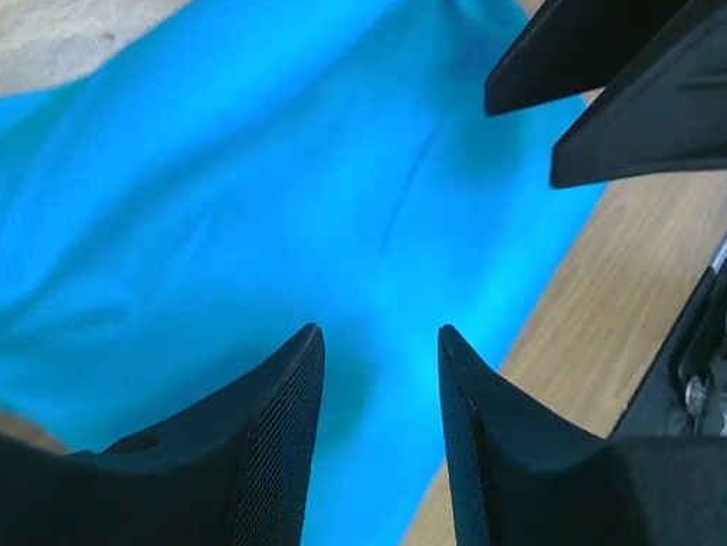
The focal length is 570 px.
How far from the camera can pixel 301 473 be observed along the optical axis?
0.374 feet

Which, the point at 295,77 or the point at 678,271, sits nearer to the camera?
the point at 295,77

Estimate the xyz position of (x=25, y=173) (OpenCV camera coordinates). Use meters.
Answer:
(-0.073, -0.021, 0.125)

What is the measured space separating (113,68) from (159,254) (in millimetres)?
47

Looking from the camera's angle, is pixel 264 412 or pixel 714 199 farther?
pixel 714 199

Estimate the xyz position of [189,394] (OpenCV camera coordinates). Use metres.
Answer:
(-0.046, 0.032, 0.152)

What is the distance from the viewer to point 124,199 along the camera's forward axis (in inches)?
5.38

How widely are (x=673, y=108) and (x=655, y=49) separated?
1.5 centimetres

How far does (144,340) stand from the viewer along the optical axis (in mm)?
149

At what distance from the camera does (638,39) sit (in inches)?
6.58

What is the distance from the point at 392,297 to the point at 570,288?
0.570 feet

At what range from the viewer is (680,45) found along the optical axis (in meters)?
0.12

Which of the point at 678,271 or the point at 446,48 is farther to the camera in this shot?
the point at 678,271

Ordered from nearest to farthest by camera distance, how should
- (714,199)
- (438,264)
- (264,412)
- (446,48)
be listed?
(264,412) → (438,264) → (446,48) → (714,199)

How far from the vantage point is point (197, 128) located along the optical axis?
5.75 inches

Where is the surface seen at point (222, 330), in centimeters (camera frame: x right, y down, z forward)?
(-3.9, 1.6, 15.9)

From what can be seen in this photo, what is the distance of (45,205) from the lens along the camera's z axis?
12.4cm

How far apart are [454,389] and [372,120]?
0.401 feet

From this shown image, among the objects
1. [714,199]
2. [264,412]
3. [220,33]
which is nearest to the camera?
[264,412]

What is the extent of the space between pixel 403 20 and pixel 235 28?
78mm

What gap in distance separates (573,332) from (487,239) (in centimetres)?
15.0

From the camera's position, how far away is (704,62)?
12.2 centimetres

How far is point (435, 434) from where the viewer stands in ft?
0.62
